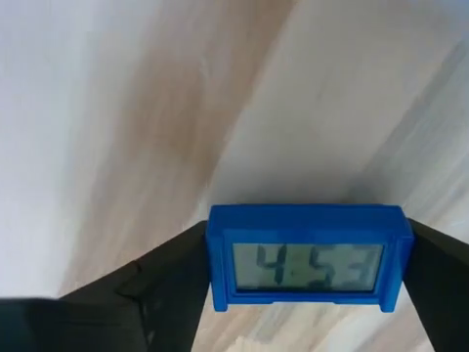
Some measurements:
The estimated depth of the blue plastic rectangular clock from the camera is 9.5cm.
The longest measurement of the blue plastic rectangular clock is around 5.9cm.
